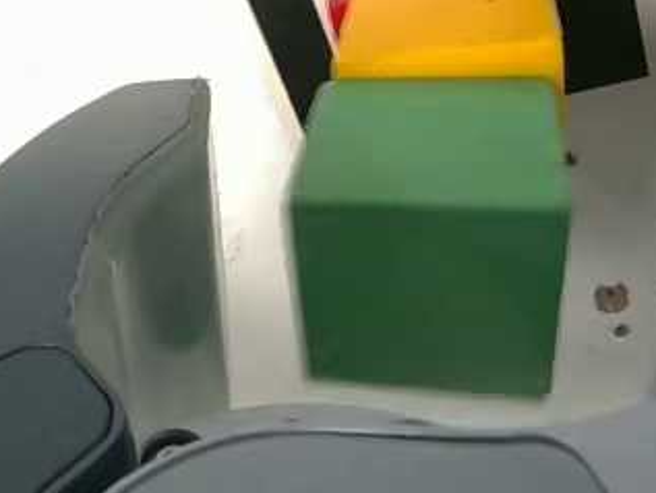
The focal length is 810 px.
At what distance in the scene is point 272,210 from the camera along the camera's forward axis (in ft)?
0.905

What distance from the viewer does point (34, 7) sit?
0.238m

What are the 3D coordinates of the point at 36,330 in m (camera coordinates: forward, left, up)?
(0.074, 0.027, -0.008)

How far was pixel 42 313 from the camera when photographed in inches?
2.98

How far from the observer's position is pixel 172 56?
0.243 metres

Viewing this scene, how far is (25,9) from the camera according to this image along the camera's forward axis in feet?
0.784

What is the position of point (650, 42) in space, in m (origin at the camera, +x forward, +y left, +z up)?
(0.223, -0.084, 0.054)

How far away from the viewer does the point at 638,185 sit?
0.824 ft

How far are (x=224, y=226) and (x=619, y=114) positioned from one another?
0.426ft

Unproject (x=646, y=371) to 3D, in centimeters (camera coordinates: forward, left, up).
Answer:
(29.7, -10.6, -4.1)

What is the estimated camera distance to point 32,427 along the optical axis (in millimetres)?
66

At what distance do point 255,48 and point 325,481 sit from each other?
0.194m

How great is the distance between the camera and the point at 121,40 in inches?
9.53

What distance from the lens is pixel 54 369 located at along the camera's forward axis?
7.1 cm
